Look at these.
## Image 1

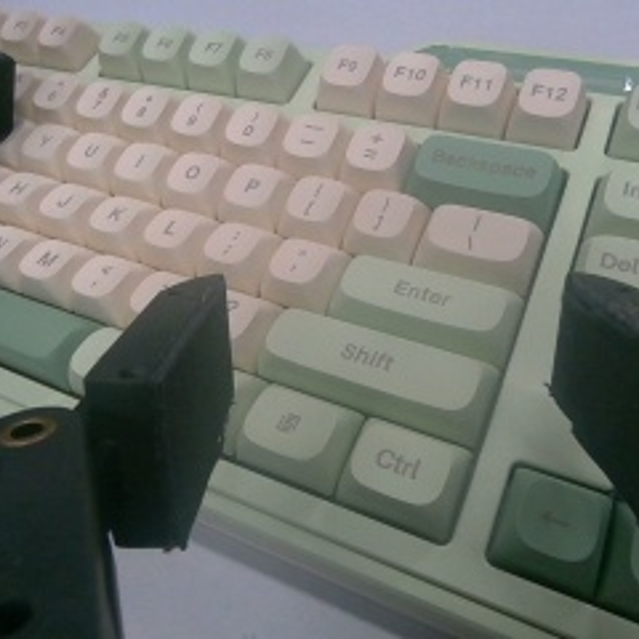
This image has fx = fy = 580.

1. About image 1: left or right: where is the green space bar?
left
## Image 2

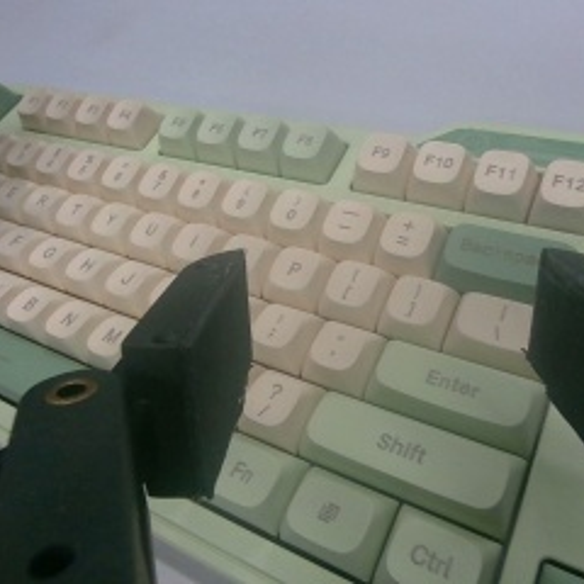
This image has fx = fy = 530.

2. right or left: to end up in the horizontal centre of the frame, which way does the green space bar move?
right
